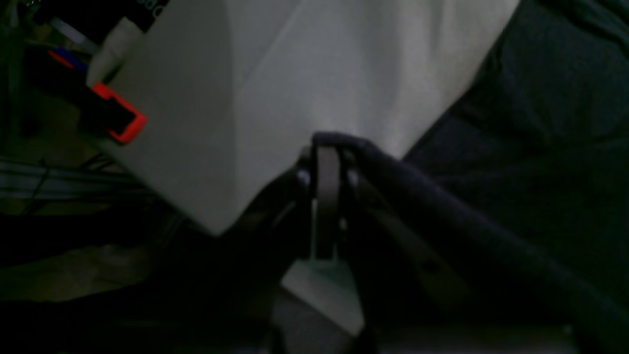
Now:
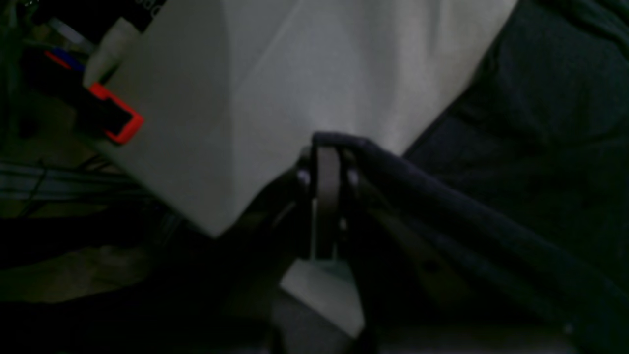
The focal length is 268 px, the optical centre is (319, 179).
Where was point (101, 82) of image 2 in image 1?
[104, 82]
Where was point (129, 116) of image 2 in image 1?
[133, 115]
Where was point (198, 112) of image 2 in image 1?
[201, 112]
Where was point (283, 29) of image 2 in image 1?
[286, 29]
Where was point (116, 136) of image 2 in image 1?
[119, 136]
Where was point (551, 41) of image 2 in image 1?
[553, 41]
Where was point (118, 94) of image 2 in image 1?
[122, 94]
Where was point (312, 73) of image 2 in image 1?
[315, 73]
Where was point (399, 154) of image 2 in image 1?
[400, 155]
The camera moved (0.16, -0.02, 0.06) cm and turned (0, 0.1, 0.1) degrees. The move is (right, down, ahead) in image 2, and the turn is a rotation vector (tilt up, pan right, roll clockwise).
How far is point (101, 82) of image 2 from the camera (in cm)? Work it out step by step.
In image 1: (104, 82)
Lens distortion: small
With the camera's turn undone = (104, 82) rotated by (0, -0.1, -0.1) degrees = (103, 82)
Parallax in x = 103 - 101 = 2 px, too small to triangulate
Estimated depth ≈ 24.0 cm
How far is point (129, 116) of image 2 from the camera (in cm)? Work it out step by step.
In image 1: (133, 115)
Lens distortion: small
With the camera's turn undone = (133, 115) rotated by (0, -0.1, -0.1) degrees = (132, 115)
Parallax in x = 132 - 129 = 3 px, too small to triangulate
Estimated depth ≈ 22.4 cm
